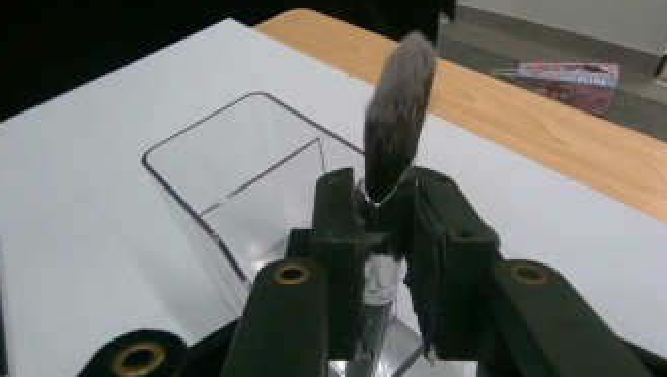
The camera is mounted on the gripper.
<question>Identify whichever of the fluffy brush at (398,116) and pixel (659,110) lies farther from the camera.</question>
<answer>In terms of distance to the camera, between the fluffy brush at (398,116) and pixel (659,110) the larger belongs to pixel (659,110).</answer>
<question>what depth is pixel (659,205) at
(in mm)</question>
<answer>The range from the camera to pixel (659,205) is 276 mm.</answer>
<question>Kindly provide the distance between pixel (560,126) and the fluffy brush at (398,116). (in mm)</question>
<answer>The distance separating pixel (560,126) and the fluffy brush at (398,116) is roughly 310 mm.</answer>
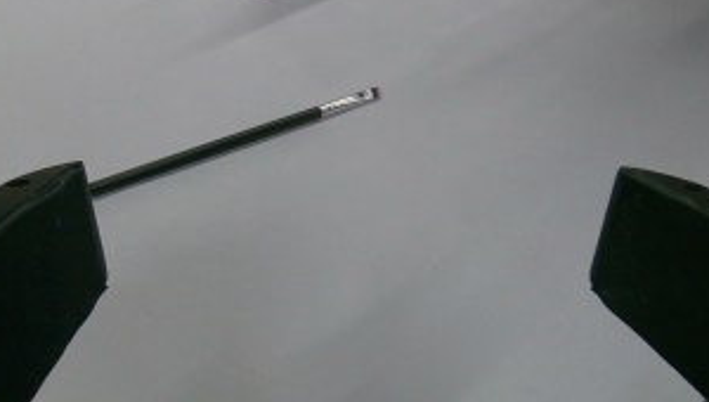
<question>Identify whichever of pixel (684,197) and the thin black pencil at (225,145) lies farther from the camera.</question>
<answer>In terms of distance to the camera, between pixel (684,197) and the thin black pencil at (225,145) the larger belongs to the thin black pencil at (225,145).</answer>
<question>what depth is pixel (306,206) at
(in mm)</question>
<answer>The range from the camera to pixel (306,206) is 218 mm.</answer>
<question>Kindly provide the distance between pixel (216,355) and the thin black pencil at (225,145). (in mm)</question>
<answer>The distance separating pixel (216,355) and the thin black pencil at (225,145) is roughly 103 mm.</answer>
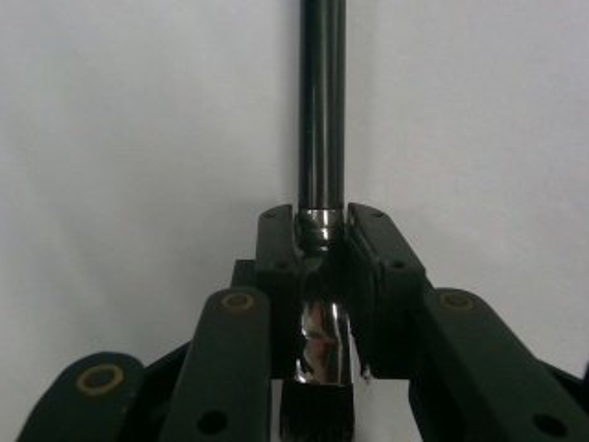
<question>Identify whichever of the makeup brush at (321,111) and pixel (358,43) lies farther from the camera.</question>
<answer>In terms of distance to the camera, between the makeup brush at (321,111) and pixel (358,43) the larger belongs to pixel (358,43).</answer>
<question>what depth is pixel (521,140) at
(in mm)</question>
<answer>The range from the camera to pixel (521,140) is 112 mm.</answer>
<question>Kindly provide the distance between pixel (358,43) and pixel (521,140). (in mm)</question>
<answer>The distance separating pixel (358,43) and pixel (521,140) is roughly 53 mm.</answer>
